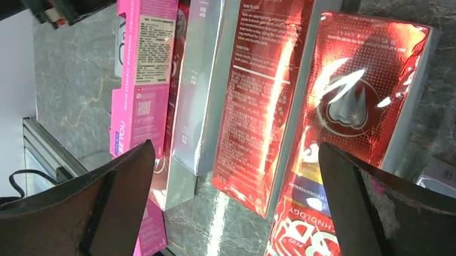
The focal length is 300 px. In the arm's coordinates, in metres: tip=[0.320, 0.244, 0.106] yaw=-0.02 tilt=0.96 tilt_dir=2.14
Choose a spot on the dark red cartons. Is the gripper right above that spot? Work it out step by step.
Dark red cartons: pixel (279, 63)
Where the gripper would land: (288, 133)
Error right in the image: about -0.006 m
Error up in the image: about 0.044 m
Image right, in the arm's axes = (cos(yaw), sin(yaw)) = (cos(-0.02), sin(-0.02)) = (1.000, -0.020)
Image up, in the arm's axes = (-sin(yaw), cos(yaw)) = (0.020, 1.000)
Move = error right * image right + error up * image up = -0.006 * (1.000, -0.020) + 0.044 * (0.020, 1.000) = (-0.005, 0.044) m
Goal = tip + move = (0.320, 0.244) + (-0.005, 0.044) = (0.315, 0.288) m
Distance to move = sqrt((-0.005)^2 + 0.044^2) = 0.044 m
Lined up (within 0.02 m)? 0.044 >= 0.02, so no
